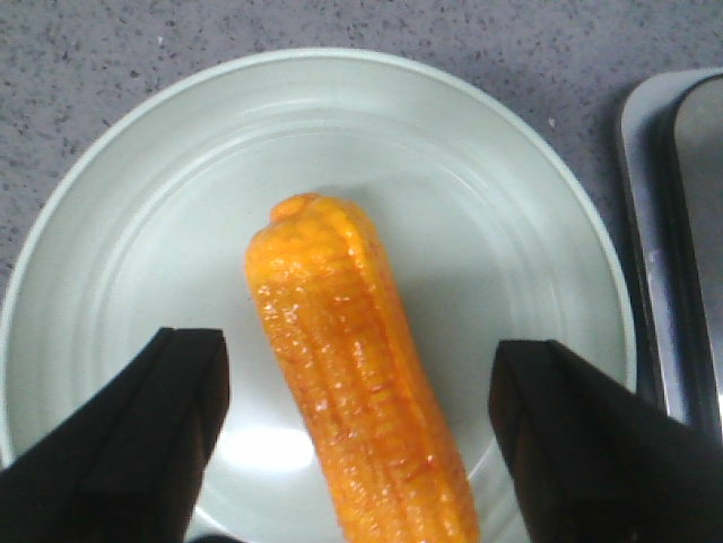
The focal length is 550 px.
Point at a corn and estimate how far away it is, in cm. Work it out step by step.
Position in the image: (356, 420)
Edges: (296, 402), (418, 357)
Apparent span = sqrt((418 - 296)^2 + (402 - 357)^2) = 130 px
True span: about 3.8 cm
Depth = focal length * true span / apparent span = 550 * 3.8 / 130 = 16.1 cm
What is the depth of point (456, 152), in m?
0.196
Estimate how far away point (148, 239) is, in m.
0.199
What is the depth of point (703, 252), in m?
0.170
